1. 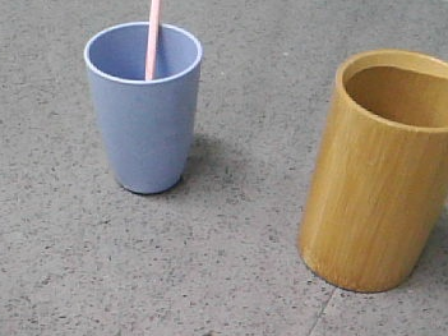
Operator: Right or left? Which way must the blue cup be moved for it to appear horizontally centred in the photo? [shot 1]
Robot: Right
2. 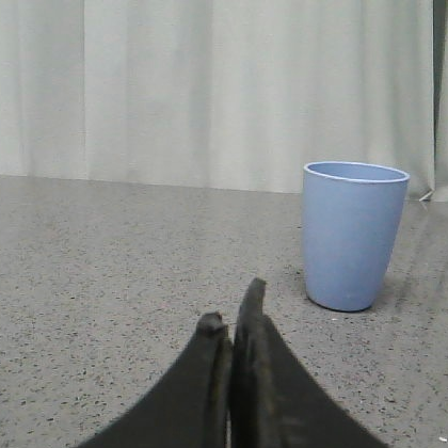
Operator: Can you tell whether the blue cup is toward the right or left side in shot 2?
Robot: Right
